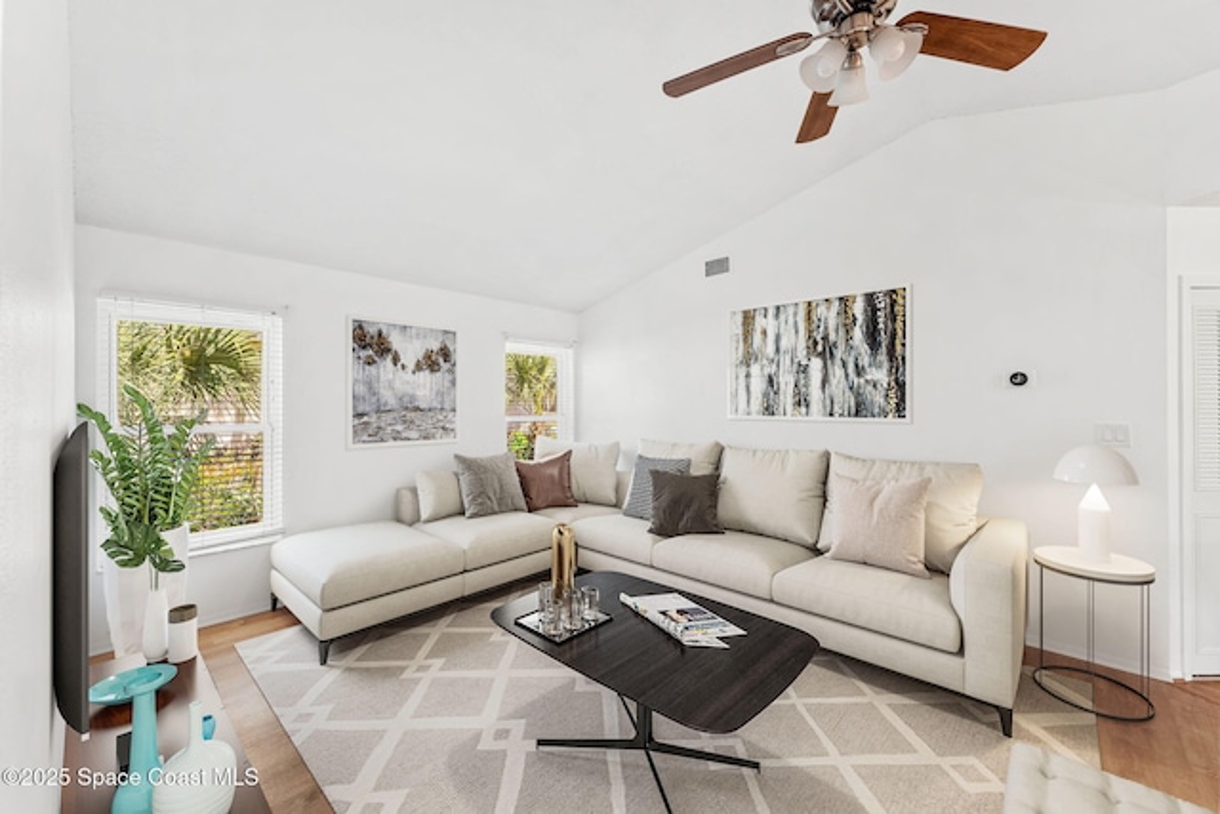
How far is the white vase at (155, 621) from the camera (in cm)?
199.7
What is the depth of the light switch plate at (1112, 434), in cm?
272.7
